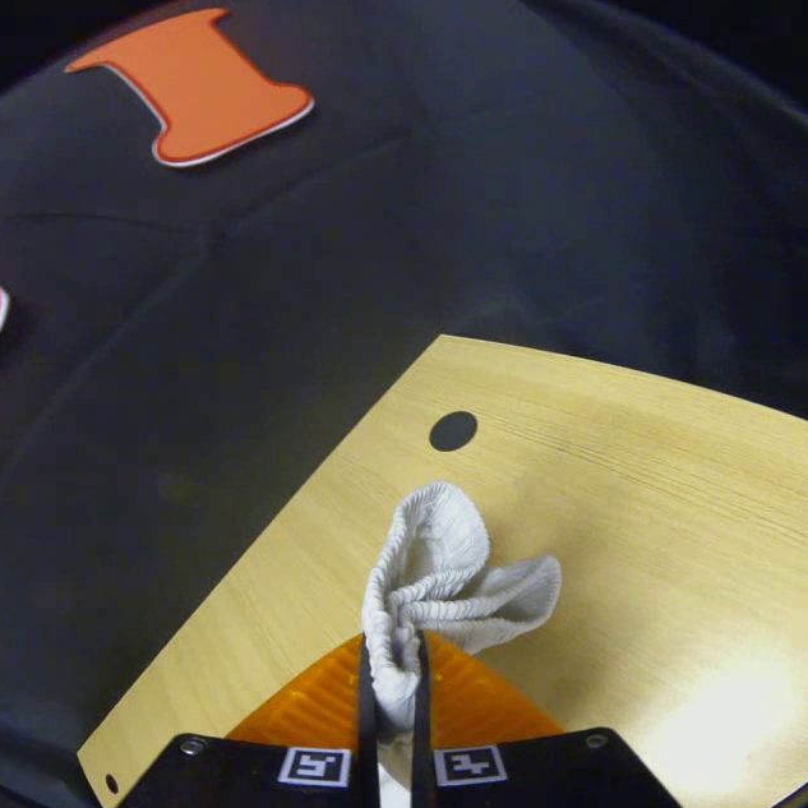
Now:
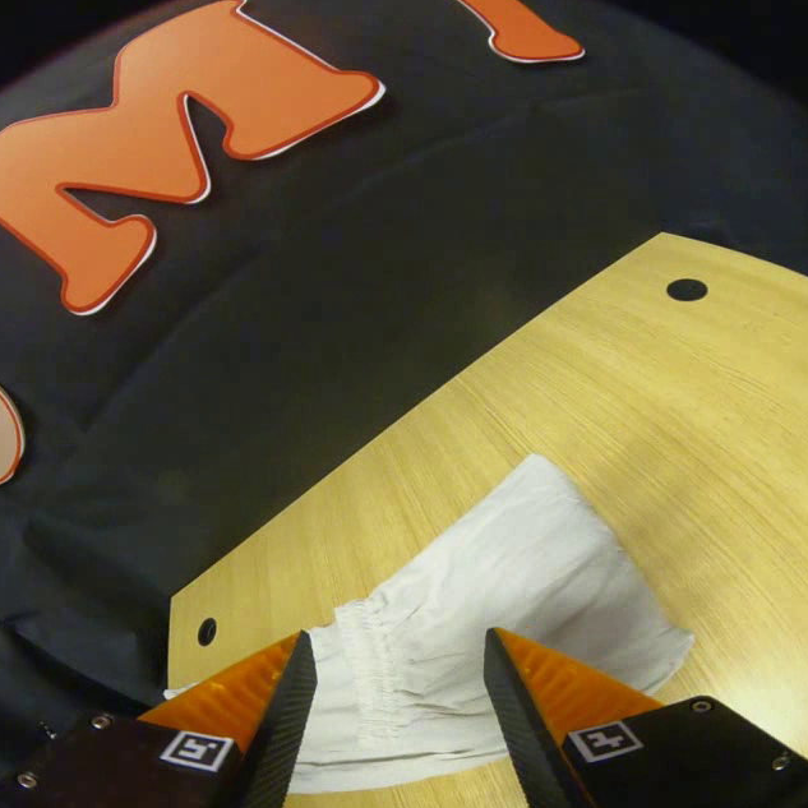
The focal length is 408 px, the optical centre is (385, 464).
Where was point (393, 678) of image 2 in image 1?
hidden
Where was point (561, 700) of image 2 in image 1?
on the gripper
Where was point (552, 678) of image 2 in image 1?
on the gripper
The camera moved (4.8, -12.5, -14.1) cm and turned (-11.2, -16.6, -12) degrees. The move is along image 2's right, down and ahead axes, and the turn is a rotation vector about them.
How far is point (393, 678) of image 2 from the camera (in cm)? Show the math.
Same point in image 1: hidden, so can't triangulate
Depth ≈ 31.2 cm
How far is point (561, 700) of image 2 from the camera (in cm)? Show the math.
Same point in image 1: it moves with the camera, so can't triangulate
Depth ≈ 8.6 cm
